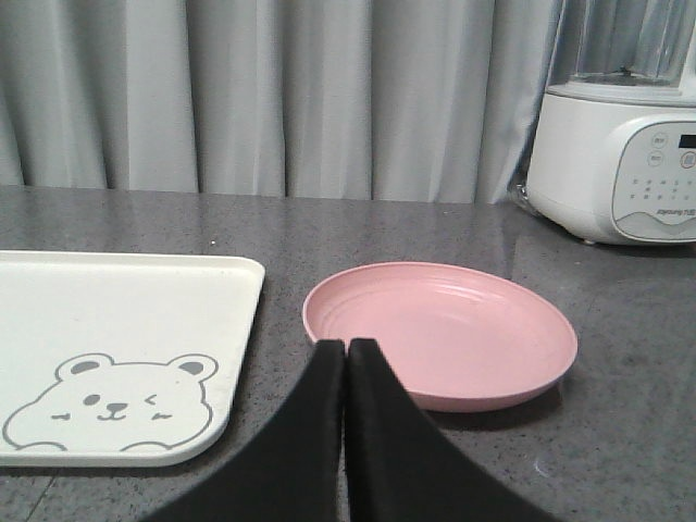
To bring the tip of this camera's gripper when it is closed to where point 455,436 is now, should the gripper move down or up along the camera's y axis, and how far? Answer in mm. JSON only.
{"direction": "down", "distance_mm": 84}

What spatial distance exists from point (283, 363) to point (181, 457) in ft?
0.363

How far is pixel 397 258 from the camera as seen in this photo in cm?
58.6

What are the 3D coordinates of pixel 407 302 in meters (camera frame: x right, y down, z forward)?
(0.051, 0.051, 0.464)

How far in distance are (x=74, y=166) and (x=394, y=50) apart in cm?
48.2

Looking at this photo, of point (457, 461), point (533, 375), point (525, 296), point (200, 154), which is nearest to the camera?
point (457, 461)

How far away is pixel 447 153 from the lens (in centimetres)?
77.9

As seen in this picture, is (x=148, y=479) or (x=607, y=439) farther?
(x=607, y=439)

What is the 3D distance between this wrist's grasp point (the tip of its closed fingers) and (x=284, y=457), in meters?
0.049

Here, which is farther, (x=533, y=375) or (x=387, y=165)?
(x=387, y=165)

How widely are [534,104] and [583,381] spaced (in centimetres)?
47.7

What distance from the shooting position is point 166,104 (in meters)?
0.744

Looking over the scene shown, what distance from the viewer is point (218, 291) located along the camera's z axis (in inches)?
18.76

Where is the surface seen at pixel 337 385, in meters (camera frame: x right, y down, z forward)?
(-0.002, 0.025, 0.094)

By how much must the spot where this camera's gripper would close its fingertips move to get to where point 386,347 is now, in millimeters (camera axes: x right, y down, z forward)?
(28, 47, 281)

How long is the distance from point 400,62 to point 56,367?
1.898ft

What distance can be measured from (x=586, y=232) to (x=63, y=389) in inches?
21.86

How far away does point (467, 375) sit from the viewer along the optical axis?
0.371m

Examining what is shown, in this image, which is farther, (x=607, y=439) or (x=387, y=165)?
(x=387, y=165)

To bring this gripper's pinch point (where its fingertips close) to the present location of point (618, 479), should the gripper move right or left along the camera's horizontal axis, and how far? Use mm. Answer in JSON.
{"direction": "right", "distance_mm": 147}

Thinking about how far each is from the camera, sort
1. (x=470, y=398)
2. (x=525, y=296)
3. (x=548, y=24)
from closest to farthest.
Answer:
(x=470, y=398) < (x=525, y=296) < (x=548, y=24)

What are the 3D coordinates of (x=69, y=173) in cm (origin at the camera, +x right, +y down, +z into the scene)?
(-40.3, -10.3, 78.5)

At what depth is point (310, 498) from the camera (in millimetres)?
62

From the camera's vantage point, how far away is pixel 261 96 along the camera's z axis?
0.743 meters

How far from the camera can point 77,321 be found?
1.381ft

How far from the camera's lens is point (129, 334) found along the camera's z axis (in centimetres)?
40.5

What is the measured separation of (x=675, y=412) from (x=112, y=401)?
357 millimetres
